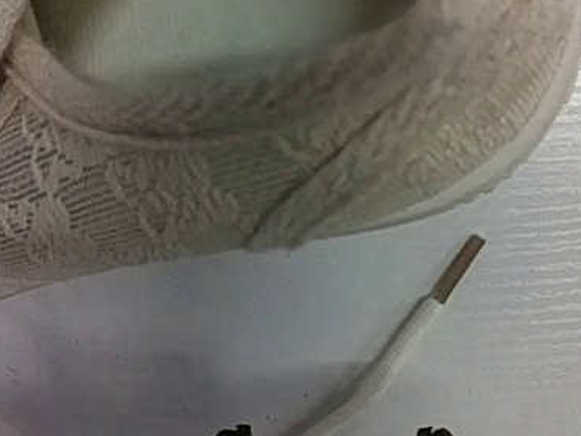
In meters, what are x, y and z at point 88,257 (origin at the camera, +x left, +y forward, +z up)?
(0.032, 0.079, -0.006)

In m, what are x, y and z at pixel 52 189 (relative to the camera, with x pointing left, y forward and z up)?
(0.034, 0.071, 0.004)

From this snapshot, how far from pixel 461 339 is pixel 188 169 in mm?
92

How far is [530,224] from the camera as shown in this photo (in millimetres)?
118

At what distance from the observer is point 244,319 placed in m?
0.138

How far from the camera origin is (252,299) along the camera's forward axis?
137 mm

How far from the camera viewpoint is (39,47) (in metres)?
0.068

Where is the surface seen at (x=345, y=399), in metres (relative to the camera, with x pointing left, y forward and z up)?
(-0.014, 0.136, -0.049)

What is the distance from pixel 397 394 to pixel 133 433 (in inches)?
3.27

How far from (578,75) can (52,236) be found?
0.378 ft

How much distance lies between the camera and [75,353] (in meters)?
0.154

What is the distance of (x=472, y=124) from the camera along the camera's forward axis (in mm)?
57

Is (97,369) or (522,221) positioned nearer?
(522,221)

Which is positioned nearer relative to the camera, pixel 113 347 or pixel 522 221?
pixel 522 221

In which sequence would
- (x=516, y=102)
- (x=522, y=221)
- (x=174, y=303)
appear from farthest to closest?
(x=174, y=303) → (x=522, y=221) → (x=516, y=102)

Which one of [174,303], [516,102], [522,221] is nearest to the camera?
[516,102]

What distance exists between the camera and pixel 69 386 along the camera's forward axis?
0.157 meters

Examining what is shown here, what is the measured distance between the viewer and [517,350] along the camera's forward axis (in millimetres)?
124

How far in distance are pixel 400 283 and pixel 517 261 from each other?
29 mm

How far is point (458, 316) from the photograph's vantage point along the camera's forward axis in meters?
0.126

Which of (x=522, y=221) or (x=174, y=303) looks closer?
(x=522, y=221)

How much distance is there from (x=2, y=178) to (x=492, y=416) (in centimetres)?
12.6

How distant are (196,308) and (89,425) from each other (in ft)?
0.204
